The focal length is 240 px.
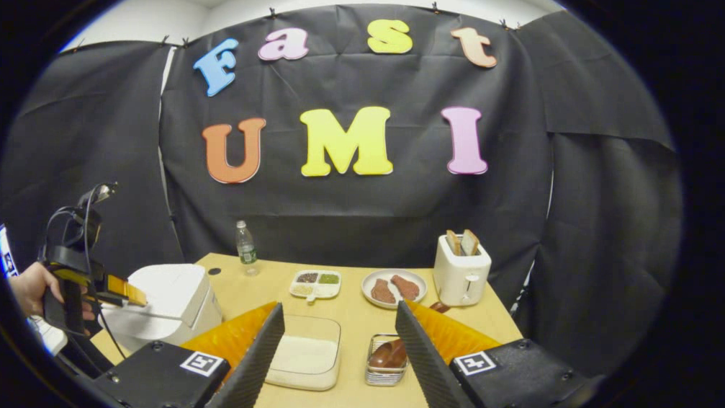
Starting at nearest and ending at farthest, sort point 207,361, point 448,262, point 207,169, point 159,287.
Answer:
1. point 207,361
2. point 159,287
3. point 448,262
4. point 207,169

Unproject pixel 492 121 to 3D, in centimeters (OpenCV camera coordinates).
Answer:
(56.1, -39.8, 80.5)

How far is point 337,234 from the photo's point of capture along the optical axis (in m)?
0.920

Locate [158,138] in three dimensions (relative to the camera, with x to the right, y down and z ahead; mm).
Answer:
(-878, -353, 667)

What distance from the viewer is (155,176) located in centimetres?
69.4

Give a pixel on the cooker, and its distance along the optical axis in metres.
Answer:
(163, 305), 0.271 metres

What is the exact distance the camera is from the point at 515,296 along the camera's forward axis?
0.922 metres

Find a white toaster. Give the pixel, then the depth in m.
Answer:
(462, 272), 0.532 m

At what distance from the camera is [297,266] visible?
2.743 feet

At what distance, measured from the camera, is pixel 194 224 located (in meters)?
0.915

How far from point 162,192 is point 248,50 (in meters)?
0.851

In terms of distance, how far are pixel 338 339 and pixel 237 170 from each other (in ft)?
2.752

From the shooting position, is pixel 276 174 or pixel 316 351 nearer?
pixel 316 351

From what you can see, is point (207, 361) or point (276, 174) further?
point (276, 174)

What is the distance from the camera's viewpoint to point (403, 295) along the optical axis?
623 mm

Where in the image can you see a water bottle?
(245,244)

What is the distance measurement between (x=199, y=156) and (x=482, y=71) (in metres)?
1.385

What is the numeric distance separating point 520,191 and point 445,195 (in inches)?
14.85

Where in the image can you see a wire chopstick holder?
(386, 373)

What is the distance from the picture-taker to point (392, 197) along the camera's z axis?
2.931ft

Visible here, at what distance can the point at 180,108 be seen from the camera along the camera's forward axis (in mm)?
718
